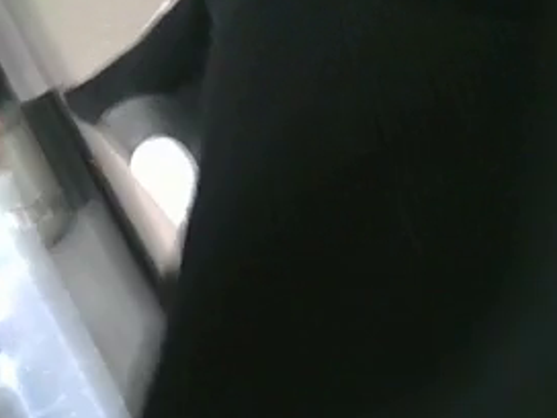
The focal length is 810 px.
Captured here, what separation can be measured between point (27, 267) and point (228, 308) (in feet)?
1.114

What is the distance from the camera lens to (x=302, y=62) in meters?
0.117

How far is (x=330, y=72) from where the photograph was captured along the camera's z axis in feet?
0.376

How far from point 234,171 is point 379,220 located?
0.90 inches

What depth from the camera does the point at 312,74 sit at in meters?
0.116

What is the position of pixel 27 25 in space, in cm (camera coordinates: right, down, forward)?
(-9.6, -7.0, 29.3)

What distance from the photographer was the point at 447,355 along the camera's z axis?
0.111 m

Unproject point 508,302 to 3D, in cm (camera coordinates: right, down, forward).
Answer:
(3.1, 1.2, 11.3)

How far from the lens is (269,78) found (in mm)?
119

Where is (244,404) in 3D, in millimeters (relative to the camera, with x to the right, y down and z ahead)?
(-5, 28, 119)

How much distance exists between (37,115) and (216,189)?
0.757 ft

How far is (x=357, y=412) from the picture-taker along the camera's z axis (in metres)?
0.114

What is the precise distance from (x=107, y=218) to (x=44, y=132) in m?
0.046

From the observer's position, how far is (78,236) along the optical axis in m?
0.346

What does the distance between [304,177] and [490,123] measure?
0.027m

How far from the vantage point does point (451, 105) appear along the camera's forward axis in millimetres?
107

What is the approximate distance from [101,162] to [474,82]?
0.763ft

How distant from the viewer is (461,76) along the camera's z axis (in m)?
0.106
